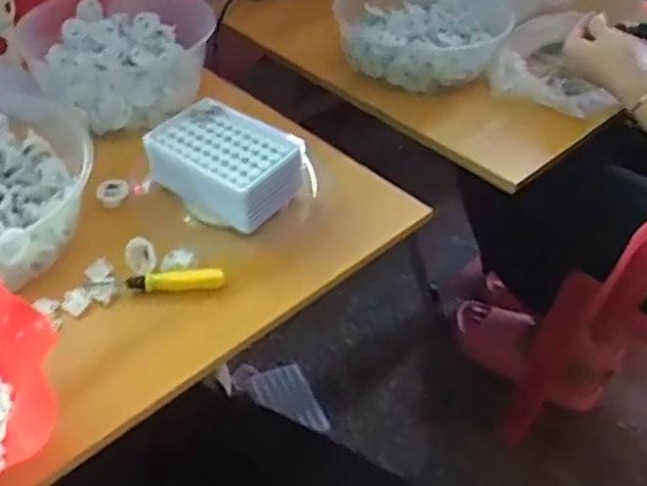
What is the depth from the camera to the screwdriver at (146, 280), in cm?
56.7
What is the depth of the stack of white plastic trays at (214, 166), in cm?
64.9
